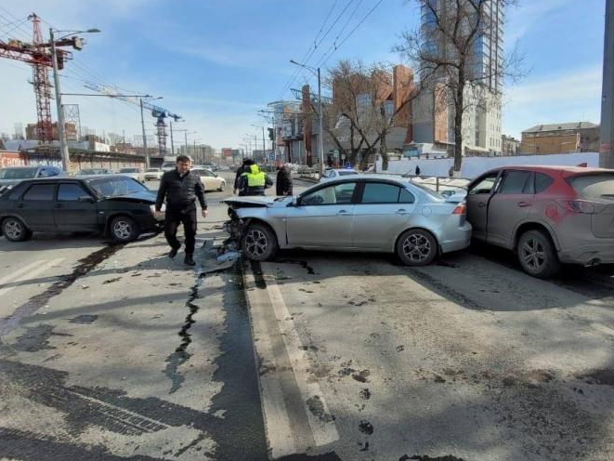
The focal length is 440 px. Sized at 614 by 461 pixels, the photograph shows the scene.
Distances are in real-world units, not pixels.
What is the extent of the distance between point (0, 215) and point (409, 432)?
10.8 metres

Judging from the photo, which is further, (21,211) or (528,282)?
(21,211)

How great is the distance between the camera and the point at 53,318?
5117mm

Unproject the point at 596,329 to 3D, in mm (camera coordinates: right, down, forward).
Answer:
(2927, 999, 4341)

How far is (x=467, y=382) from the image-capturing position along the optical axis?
11.1ft

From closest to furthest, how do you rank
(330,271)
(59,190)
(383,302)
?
(383,302) < (330,271) < (59,190)

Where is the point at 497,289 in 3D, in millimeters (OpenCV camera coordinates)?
(2523, 781, 5732)

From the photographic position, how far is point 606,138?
9431mm

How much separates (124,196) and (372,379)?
8.17m

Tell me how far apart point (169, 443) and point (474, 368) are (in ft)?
7.88

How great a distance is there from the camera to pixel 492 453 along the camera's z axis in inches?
101

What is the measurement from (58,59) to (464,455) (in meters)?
36.0

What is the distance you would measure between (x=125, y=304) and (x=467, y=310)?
4109mm

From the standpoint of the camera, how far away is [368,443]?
2.69 meters

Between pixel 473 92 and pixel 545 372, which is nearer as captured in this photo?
pixel 545 372

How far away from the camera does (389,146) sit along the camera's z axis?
78507mm

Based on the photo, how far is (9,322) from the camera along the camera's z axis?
5.05 meters

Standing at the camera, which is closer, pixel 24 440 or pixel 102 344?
pixel 24 440

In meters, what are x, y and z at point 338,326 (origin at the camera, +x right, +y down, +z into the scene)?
(0.33, 1.00, 4.56)

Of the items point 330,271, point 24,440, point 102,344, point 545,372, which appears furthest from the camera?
point 330,271

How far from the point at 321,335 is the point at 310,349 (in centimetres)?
33

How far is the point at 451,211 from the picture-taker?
6.98 meters

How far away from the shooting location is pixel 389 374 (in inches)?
140
